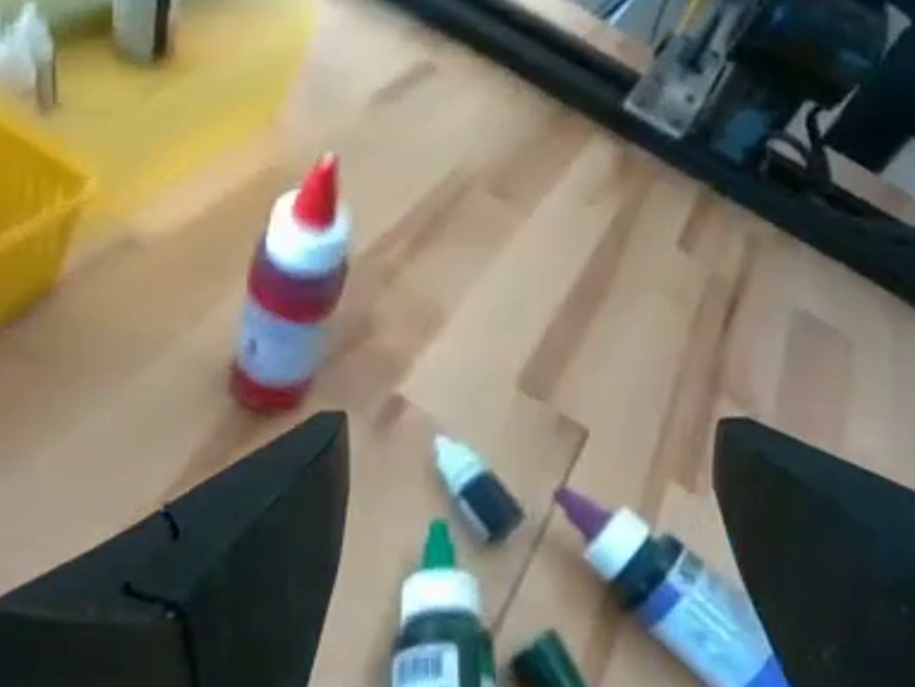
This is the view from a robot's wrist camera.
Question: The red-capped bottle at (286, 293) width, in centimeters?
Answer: 3.3 cm

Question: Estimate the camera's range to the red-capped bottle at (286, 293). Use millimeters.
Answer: 271 mm

